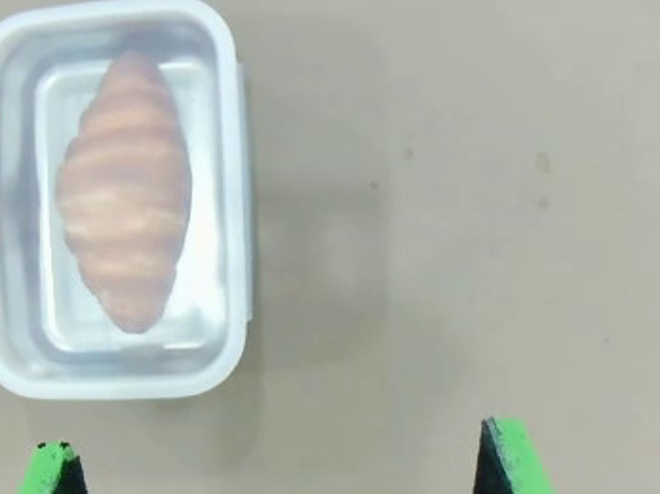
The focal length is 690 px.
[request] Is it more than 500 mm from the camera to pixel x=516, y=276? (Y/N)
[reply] N
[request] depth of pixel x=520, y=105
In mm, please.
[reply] About 380 mm from the camera.
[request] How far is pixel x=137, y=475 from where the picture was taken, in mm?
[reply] It's about 365 mm away.
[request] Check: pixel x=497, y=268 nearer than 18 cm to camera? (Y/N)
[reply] N
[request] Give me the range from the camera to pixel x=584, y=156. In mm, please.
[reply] Looks like 384 mm.
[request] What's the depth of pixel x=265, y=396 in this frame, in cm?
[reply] 37.0 cm.
